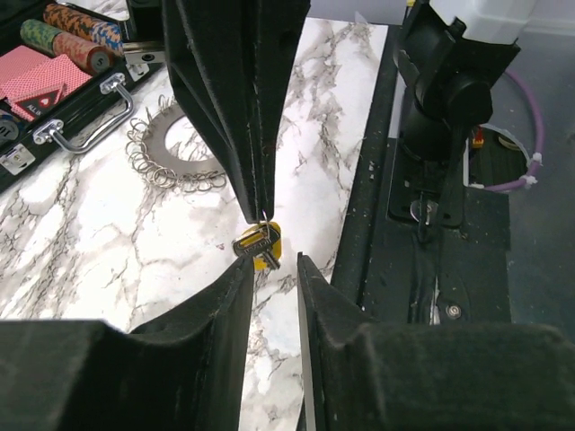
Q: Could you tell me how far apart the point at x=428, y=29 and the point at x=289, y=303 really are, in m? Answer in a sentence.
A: The actual distance between the point at x=428, y=29 and the point at x=289, y=303 is close to 0.249 metres.
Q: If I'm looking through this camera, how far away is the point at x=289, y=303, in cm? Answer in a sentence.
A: From where the picture was taken, the point at x=289, y=303 is about 30.5 centimetres away.
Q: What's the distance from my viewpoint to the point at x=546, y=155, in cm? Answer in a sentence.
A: From the viewpoint of this photo, the point at x=546, y=155 is 37.6 centimetres away.
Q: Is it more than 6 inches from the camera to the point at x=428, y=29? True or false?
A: True.
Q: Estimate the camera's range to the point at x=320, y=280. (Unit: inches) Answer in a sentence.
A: The point at x=320, y=280 sits 4.4 inches from the camera.
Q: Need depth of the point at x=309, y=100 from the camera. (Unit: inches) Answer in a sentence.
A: In camera coordinates, the point at x=309, y=100 has a depth of 17.5 inches.
